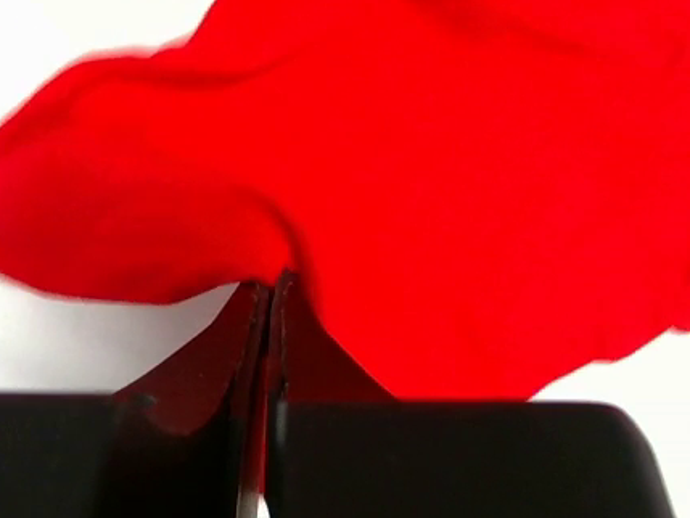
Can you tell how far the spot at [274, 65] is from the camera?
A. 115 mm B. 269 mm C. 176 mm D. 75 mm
C
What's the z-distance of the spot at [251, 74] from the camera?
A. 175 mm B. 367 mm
A
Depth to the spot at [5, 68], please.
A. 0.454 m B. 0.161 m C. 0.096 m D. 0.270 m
B
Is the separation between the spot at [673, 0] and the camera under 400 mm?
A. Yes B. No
A
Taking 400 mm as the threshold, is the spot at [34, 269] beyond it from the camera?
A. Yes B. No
B
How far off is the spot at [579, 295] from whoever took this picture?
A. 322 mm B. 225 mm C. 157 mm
B
